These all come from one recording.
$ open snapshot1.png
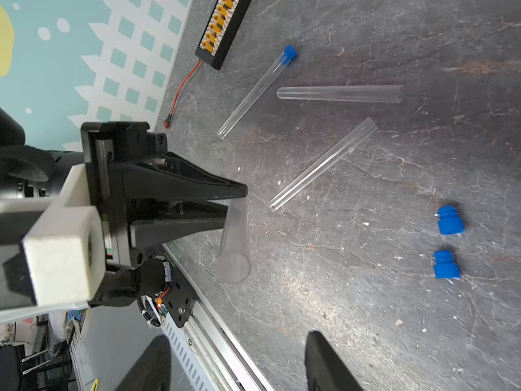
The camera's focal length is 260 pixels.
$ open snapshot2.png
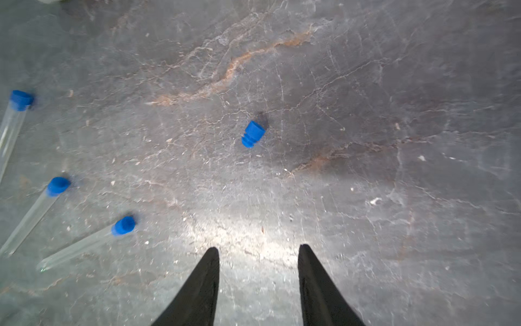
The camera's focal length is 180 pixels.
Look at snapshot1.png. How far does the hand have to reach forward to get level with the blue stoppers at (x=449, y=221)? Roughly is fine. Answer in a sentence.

It's 12 cm.

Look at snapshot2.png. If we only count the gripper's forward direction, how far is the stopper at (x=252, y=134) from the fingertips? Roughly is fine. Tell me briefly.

About 9 cm along the axis.

